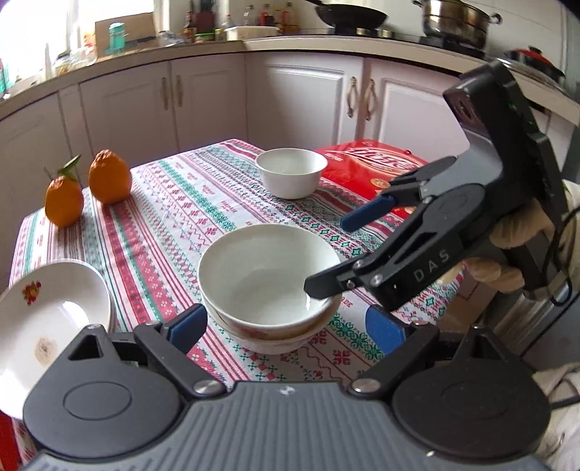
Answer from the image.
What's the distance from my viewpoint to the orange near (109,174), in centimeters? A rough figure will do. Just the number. 36
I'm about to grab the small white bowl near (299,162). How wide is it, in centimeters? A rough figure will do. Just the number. 9
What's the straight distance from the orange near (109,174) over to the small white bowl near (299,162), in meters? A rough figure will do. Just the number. 0.32
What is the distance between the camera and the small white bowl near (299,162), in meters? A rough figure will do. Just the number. 0.45
